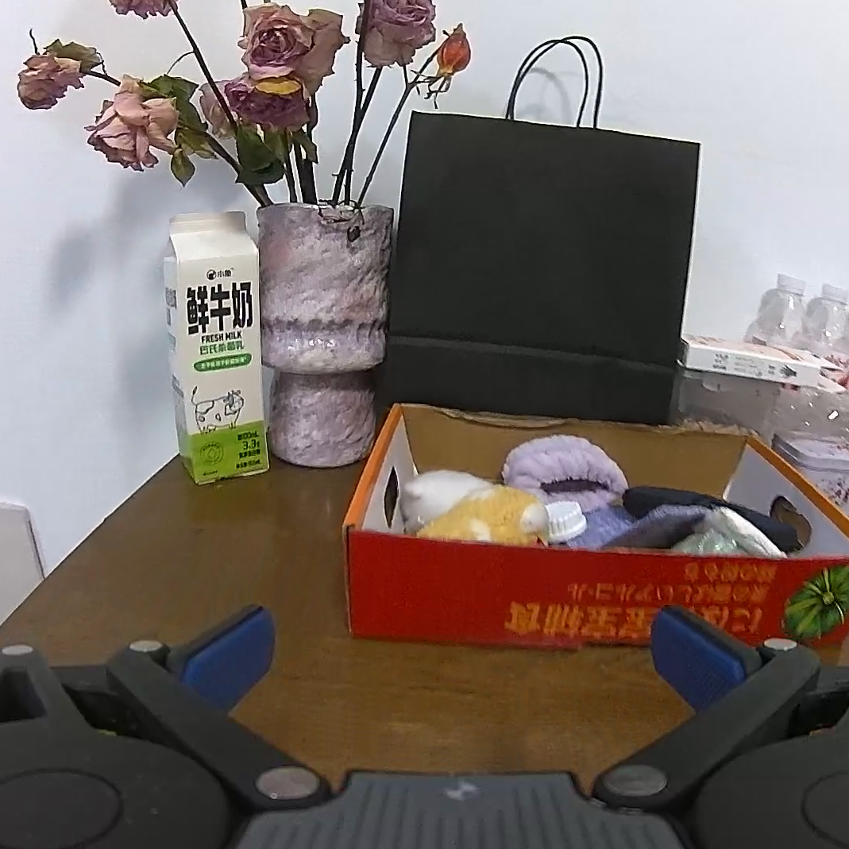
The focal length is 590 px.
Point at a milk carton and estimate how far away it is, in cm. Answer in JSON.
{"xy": [212, 259], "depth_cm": 43.3}
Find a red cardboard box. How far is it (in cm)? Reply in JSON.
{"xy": [410, 588], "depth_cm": 30.7}
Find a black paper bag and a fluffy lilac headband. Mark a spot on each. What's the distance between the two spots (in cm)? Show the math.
Black paper bag: at (543, 245), depth: about 47.2 cm
Fluffy lilac headband: at (547, 467), depth: about 45.6 cm
Difference across the image: about 18.7 cm
Depth difference = 47.2 - 45.6 = 1.6 cm
Distance = sqrt(difference across the image^2 + depth difference^2) = sqrt(18.7^2 + 1.6^2) = 18.8 cm
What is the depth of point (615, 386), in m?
0.505
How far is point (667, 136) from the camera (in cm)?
52.3
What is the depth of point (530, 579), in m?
0.303
